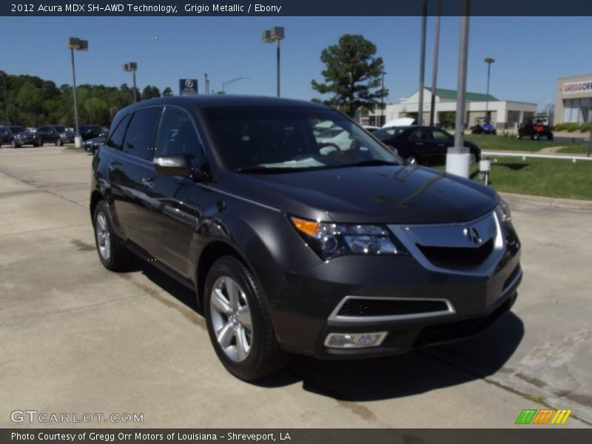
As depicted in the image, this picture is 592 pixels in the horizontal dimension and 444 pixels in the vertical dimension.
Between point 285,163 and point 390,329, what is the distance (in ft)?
4.94

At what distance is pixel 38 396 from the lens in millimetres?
3197

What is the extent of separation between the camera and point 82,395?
3193mm

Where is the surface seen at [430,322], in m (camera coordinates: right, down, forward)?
(0.70, 0.52, 2.77)

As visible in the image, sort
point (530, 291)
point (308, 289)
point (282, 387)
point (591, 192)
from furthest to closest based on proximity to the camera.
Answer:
point (591, 192)
point (530, 291)
point (282, 387)
point (308, 289)

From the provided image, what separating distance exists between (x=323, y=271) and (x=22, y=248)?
18.6ft

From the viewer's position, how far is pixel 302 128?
419cm

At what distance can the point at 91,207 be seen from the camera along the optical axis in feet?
19.9

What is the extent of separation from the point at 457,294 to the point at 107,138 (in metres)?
4.41

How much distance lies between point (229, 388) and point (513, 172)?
10.9m

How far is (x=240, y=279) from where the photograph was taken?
3.08 m

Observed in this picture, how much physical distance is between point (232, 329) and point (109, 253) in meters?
2.83

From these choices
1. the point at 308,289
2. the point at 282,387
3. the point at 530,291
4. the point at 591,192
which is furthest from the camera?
the point at 591,192

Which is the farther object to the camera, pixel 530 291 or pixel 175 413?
pixel 530 291

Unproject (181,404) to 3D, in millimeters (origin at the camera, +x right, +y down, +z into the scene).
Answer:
(-662, 1057, 3092)

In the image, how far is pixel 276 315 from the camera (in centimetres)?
288

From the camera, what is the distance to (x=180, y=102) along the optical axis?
430 centimetres

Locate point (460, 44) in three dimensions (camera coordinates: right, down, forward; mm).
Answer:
(3217, -3478, 10430)

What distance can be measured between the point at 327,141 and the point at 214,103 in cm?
93

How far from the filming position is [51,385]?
3322 millimetres

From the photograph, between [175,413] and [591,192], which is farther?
[591,192]

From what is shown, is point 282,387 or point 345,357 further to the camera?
point 282,387

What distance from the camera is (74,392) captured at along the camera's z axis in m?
3.23
